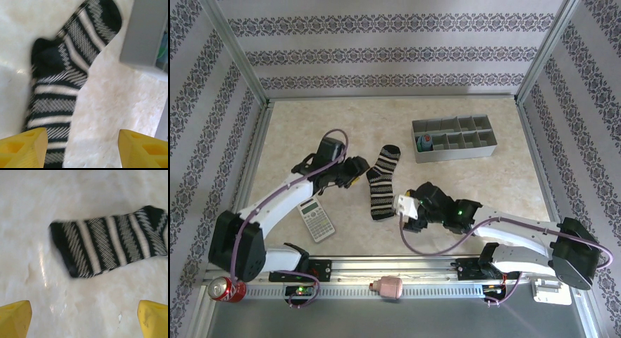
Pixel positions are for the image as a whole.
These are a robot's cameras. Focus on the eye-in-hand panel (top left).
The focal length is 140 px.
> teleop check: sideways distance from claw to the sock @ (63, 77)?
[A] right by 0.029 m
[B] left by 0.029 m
[B]
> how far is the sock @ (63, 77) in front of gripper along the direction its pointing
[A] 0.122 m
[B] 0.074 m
[A]
